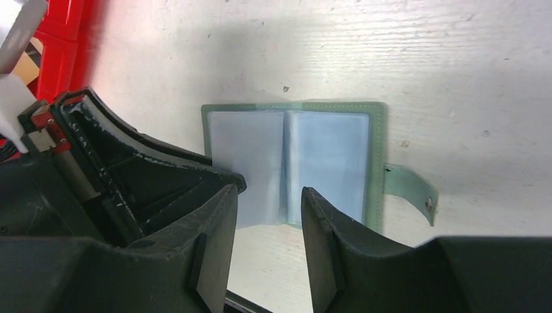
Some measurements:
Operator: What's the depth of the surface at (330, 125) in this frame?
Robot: Around 8.0 in.
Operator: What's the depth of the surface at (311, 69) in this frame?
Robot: Around 8.0 in.
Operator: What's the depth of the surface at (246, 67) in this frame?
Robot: Around 9.1 in.
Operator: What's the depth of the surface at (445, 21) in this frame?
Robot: Around 6.2 in.
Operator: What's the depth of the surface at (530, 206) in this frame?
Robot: Around 6.3 in.
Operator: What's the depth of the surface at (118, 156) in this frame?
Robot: Around 6.1 in.
